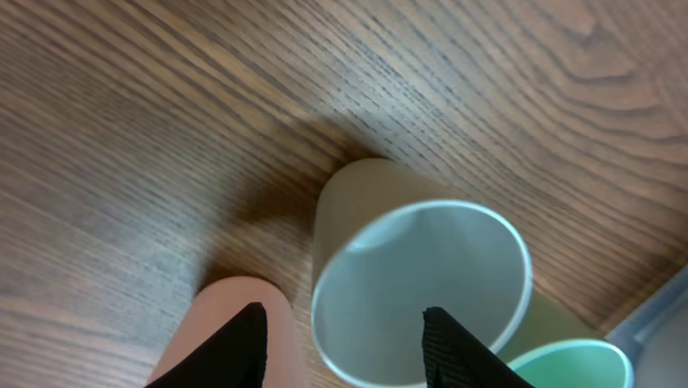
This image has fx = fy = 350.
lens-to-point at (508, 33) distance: 17.1 centimeters.
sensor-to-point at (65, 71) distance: 14.9 centimeters.
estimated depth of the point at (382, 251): 19.4 centimeters.
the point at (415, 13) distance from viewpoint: 16.2 centimeters.
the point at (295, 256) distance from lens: 19.8 centimeters.
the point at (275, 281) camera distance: 20.2 centimeters.
